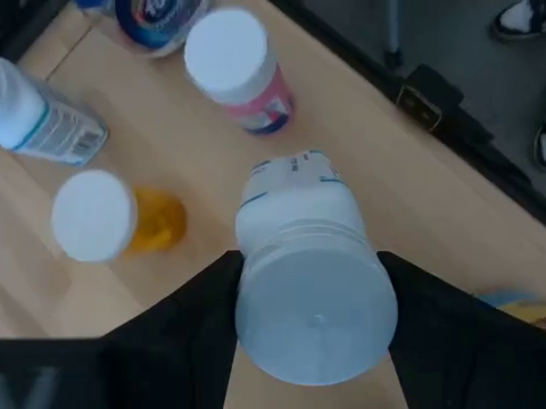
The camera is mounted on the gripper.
breadth of the white cap at pixel [93, 219] (centimeters):
4.5
distance camera to the white cap at pixel [93, 219] (centimeters):
18.2
